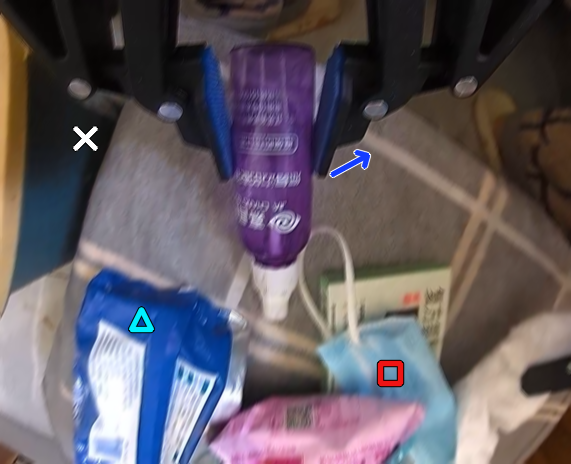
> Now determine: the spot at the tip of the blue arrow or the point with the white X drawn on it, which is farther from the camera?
The more distant is the point with the white X drawn on it.
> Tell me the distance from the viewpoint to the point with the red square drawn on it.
Roughly 134 millimetres.
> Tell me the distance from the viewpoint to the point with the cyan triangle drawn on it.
134 millimetres, roughly.
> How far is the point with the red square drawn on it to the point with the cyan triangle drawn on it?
125 millimetres or so.
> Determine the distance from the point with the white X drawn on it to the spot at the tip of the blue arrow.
It comes to 195 millimetres.
